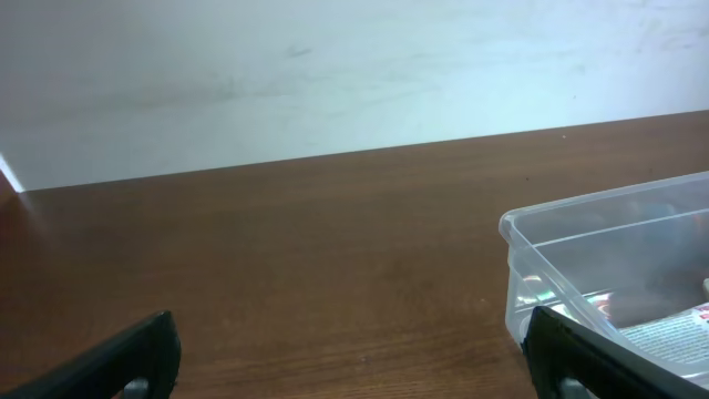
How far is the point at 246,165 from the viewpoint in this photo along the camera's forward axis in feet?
2.047

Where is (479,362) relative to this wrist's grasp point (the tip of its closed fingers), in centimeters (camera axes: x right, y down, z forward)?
(9.3, 8.8, 17.2)

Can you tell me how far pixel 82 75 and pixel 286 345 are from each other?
0.524 metres

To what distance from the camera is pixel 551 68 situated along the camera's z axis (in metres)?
0.577

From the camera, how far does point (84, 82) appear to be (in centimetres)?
53.9

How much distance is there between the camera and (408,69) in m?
0.563

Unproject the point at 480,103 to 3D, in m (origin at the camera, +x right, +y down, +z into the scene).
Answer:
(0.207, -0.162, 0.598)

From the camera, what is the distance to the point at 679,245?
1.031ft

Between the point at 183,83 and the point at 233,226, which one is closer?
the point at 233,226

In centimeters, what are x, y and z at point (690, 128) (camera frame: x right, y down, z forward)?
(54.5, -11.8, 58.0)

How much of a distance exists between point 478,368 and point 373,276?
12.8 cm

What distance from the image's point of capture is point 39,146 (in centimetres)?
58.3

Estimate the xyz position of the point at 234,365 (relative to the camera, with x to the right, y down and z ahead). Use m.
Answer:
(-0.098, 0.132, 0.286)

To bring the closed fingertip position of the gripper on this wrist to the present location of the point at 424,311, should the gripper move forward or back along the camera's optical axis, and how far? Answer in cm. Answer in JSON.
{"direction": "forward", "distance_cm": 21.9}

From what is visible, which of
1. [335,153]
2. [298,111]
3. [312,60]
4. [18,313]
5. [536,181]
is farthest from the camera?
[335,153]

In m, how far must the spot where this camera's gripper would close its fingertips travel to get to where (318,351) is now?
0.216

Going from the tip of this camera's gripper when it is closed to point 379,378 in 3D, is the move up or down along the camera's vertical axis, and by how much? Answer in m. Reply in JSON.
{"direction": "down", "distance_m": 0.098}

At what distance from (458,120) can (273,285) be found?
0.421 metres

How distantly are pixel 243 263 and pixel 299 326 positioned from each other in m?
0.120

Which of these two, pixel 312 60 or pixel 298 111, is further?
pixel 298 111

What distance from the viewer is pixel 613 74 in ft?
1.933

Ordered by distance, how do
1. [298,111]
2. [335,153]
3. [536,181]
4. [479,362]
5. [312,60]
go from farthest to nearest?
[335,153], [298,111], [312,60], [536,181], [479,362]

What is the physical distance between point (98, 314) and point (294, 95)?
1.273 feet

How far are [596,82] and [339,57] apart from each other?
1.408 feet

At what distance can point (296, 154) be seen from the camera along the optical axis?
622 millimetres

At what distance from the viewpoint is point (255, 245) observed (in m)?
0.421

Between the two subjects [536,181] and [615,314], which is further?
[536,181]
